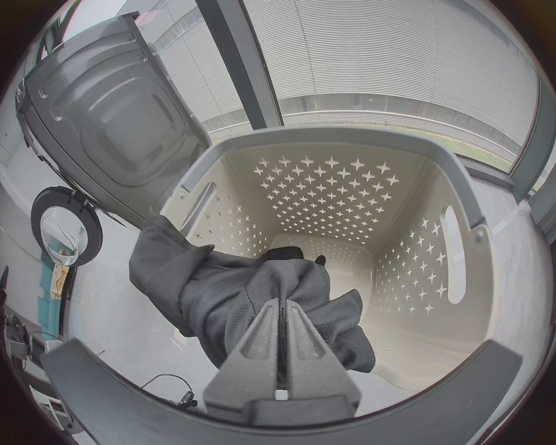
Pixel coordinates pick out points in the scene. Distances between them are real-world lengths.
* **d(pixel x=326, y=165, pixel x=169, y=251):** 25 cm
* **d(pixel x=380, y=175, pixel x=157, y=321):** 86 cm
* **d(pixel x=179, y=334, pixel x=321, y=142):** 71 cm
